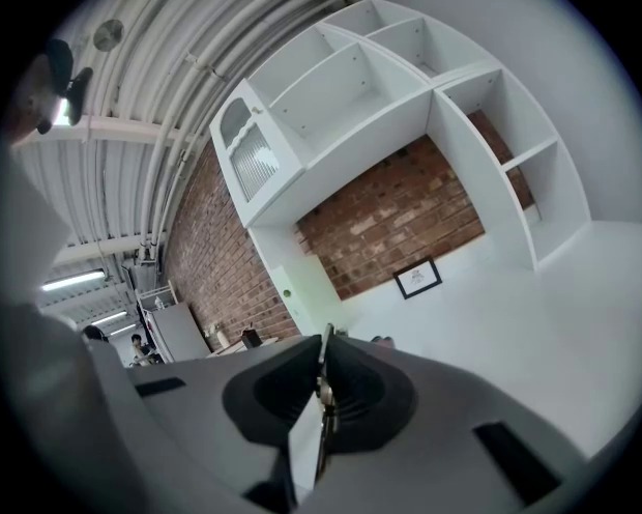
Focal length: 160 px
Input: What's the range from the camera to the point at (191,207)?
(1) 107 in (2) 55 in
Output: 2
Input: Judging from the image, how far is the point at (245,291) from the point at (317,146)?
(1) 29 in (2) 42 in (3) 61 in
Output: 2
Input: Give me the depth of the point at (430,201).
(1) 5 in (2) 13 in (3) 8 in (4) 20 in
Output: 4
Input: Range to the point at (230,184)?
(1) 21 in (2) 11 in
Output: 1
Input: How far is the point at (245,291) beyond the point at (317,146) as seen from the camera?
(1) 38 in (2) 141 in (3) 74 in (4) 20 in
Output: 4
